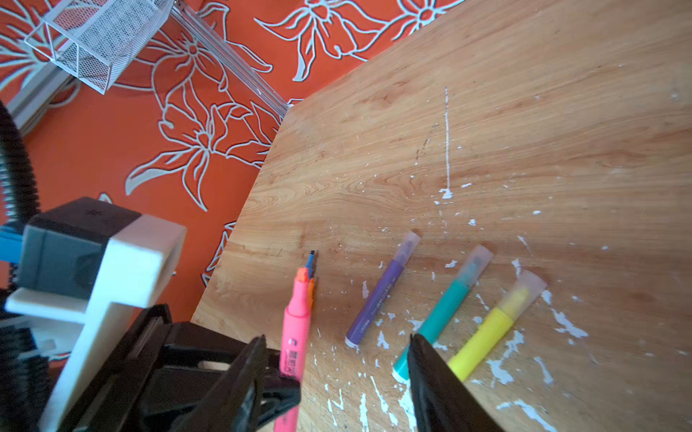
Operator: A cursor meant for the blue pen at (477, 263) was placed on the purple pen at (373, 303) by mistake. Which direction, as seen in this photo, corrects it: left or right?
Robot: right
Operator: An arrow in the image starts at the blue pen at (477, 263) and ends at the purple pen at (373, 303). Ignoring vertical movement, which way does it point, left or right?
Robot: left
